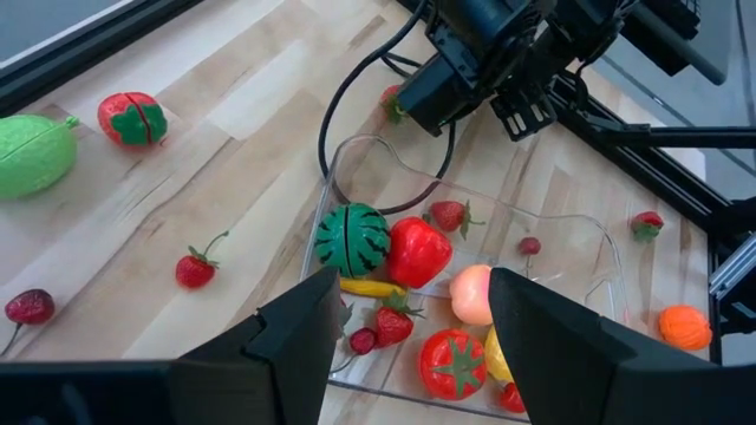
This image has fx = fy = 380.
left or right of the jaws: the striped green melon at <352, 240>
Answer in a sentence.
Aligning the TCP with the striped green melon at <352, 240> requires a shift to the left.
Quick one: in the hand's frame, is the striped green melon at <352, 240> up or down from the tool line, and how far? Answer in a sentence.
The TCP, moving up or down in the tool frame to center on the striped green melon at <352, 240>, needs to go 6.0 cm down.
